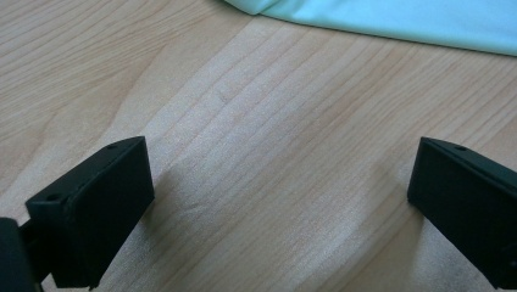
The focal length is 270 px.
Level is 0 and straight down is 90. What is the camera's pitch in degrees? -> 66°
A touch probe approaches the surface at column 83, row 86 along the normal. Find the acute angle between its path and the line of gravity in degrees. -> 0°
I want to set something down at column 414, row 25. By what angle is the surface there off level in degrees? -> 2°
